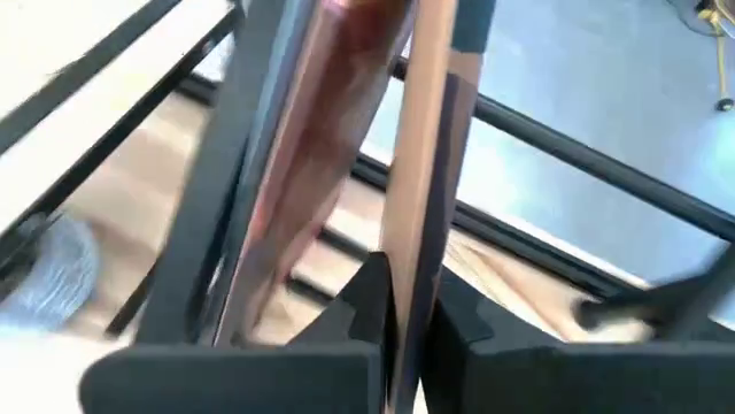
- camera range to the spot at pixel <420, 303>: 0.073 metres.
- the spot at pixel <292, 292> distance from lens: 0.309 metres.
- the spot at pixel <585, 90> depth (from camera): 1.710 metres.
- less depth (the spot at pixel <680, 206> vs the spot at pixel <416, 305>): The spot at pixel <416, 305>.
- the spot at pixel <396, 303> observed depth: 0.077 metres.
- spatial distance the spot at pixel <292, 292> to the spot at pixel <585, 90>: 1.876 metres.
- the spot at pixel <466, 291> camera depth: 0.078 metres.
